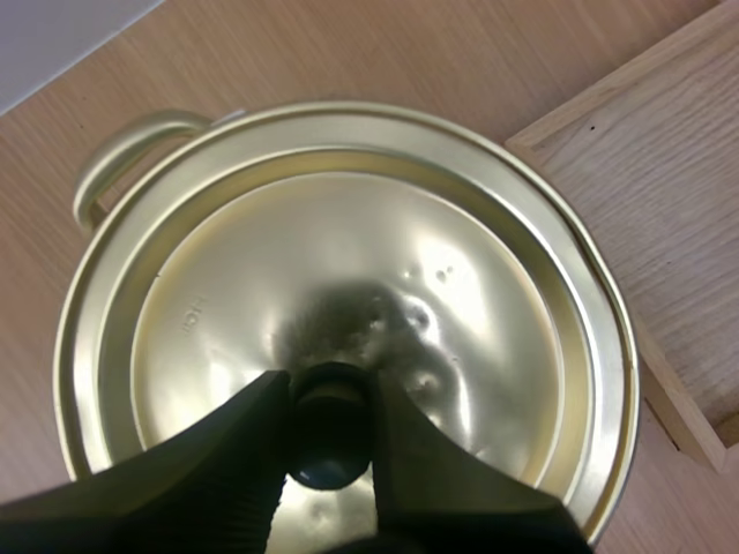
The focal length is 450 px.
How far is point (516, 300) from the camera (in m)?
0.127
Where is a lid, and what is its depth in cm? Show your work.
Pixel: (365, 236)
Endpoints: (79, 271), (633, 341)
Size in the image = sqrt((633 - 79)**2 + (341 - 271)**2) = 558 px
Physical size ~ 15.6 cm
Depth = focal length * physical size / size in the image = 450 * 15.6 / 558 = 12.6 cm
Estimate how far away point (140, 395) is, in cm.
13.6
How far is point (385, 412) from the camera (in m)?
0.096
